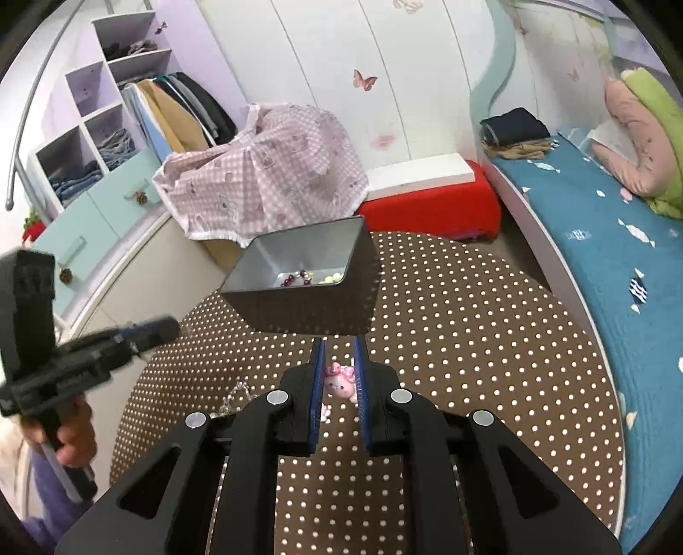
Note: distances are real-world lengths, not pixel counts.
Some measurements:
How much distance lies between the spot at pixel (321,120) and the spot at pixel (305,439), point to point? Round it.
Just about 123 cm.
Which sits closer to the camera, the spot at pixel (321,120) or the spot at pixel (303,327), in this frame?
I'd say the spot at pixel (303,327).
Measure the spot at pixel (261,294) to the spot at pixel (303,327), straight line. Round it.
I'd say 5 cm.
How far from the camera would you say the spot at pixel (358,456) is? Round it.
Estimated at 16 cm.
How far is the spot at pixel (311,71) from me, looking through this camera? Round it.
Its depth is about 103 cm.
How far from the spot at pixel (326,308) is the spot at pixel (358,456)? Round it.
Best guess: 12 cm.
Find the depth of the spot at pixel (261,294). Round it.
Approximately 23 cm.
